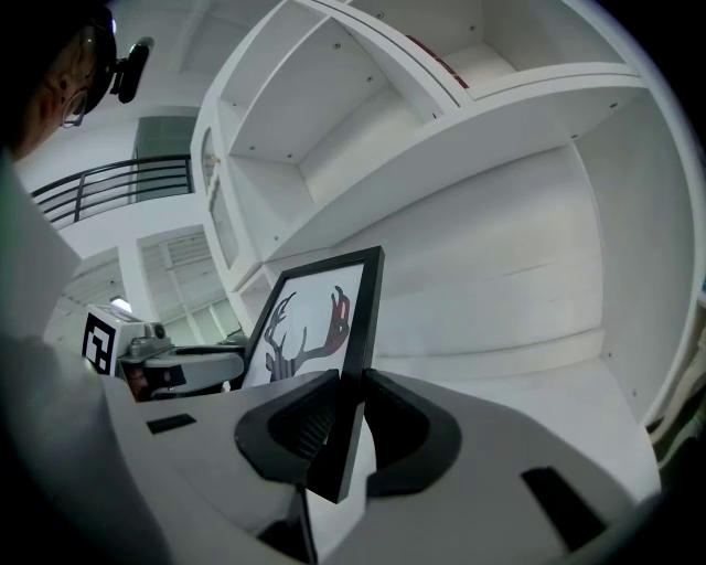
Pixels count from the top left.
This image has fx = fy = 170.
### What's the camera's distance to the spot at pixel x=360, y=379? Report lengths in centimeters. Digits only.
10.3

### At what distance from the camera does the spot at pixel x=435, y=294 appear? Report lengths in centimeters. Digits only.
41.0

### I want to know how far the spot at pixel x=366, y=353 is from the camera. Report lengths in centimeters. Digits only.
11.1

### Can you measure the spot at pixel x=360, y=379 to the spot at pixel x=435, y=294? Report lengths in centimeters. Digits only.
37.3

